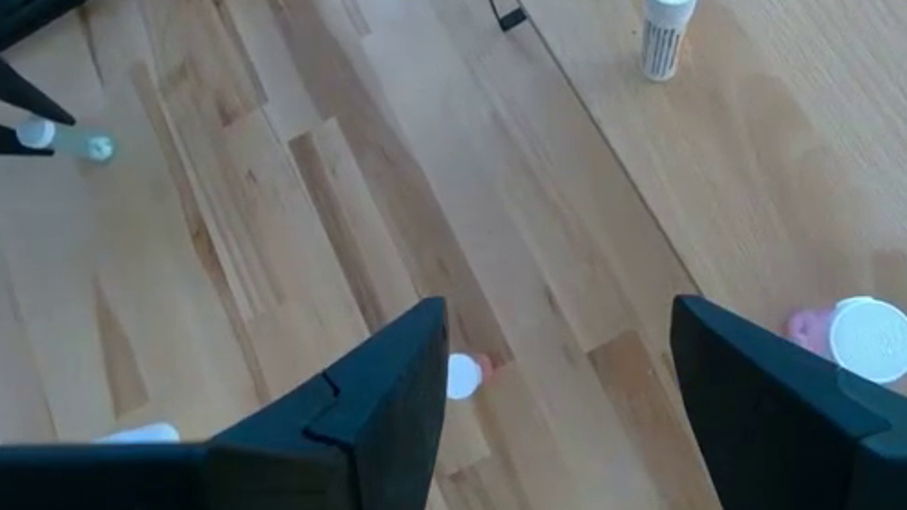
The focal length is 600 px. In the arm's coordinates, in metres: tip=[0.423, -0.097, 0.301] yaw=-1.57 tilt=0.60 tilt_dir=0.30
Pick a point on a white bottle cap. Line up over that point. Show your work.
White bottle cap: pixel (467, 375)
Going straight down, the gripper lands at: (616, 340)
Offset right in the image ≈ -0.087 m
Offset up in the image ≈ -0.022 m
Image right, in the arm's axes = (cos(yaw), sin(yaw)) = (cos(-1.57), sin(-1.57)) = (0.001, -1.000)
Image up, in the arm's axes = (-sin(yaw), cos(yaw)) = (1.000, 0.001)
Move = offset right × image right + offset up × image up = -0.087 × (0.001, -1.000) + (-0.022) × (1.000, 0.001) = (-0.022, 0.087) m
Goal = tip + move = (0.423, -0.097) + (-0.022, 0.087) = (0.401, -0.010) m
Length of the move = √((-0.022)² + 0.087²) = 0.090 m
Lined up before the move (within 0.02 m)? 0.090 ≥ 0.02, so no
